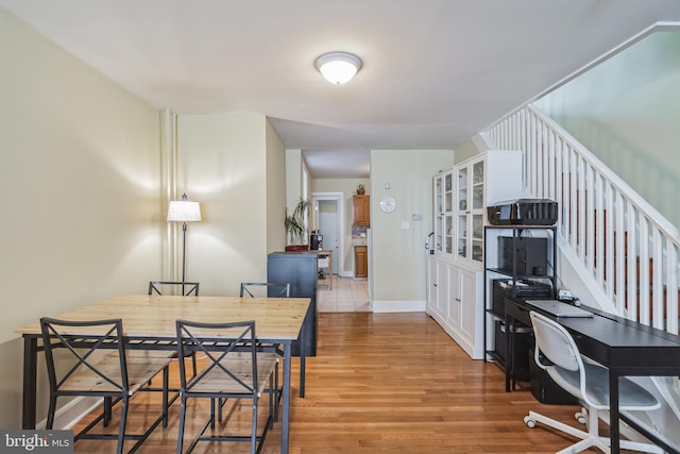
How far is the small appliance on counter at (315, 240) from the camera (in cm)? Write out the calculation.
Edges: (316, 230), (316, 250)
Actual size ≈ 37.5 cm
Size in the image = 250 - 230 = 20 px
Focal length ≈ 310 px
Distance = focal length * actual size / size in the image = 310 * 37.5 / 20 = 581.2 cm
